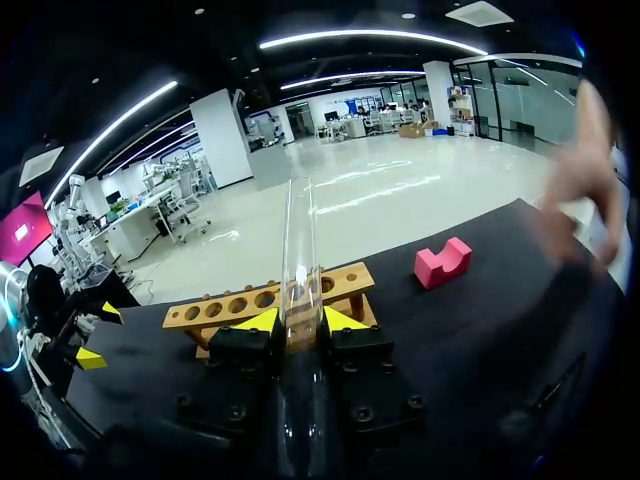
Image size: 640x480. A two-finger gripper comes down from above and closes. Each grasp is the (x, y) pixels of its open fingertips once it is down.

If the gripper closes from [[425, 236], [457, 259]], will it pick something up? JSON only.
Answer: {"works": false, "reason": "finger_hits_object"}

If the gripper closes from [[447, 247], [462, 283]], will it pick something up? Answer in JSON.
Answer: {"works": true}

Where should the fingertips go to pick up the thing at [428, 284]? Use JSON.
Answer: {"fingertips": [[412, 262], [449, 286]]}

